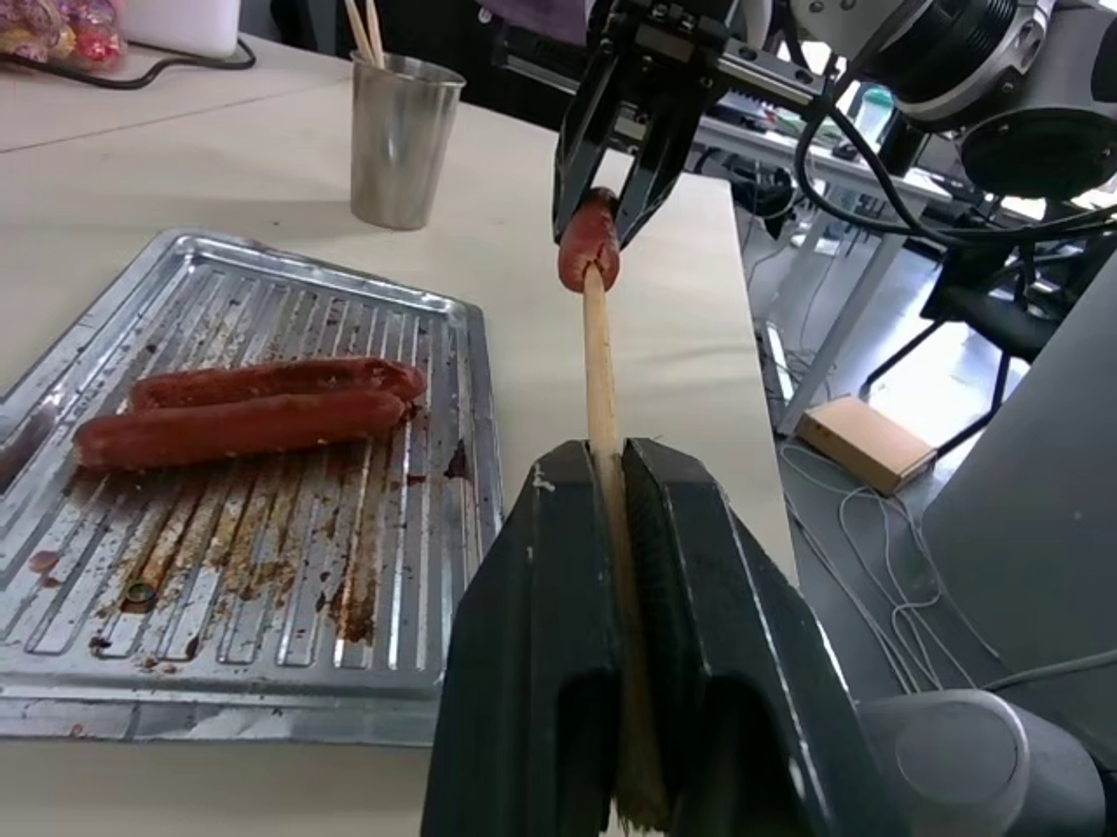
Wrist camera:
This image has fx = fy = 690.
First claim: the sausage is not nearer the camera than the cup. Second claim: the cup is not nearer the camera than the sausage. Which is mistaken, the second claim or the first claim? The first claim
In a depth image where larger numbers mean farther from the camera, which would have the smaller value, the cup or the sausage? The sausage
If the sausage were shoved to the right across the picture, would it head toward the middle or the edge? The middle
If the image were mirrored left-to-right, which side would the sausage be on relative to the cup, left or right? Right
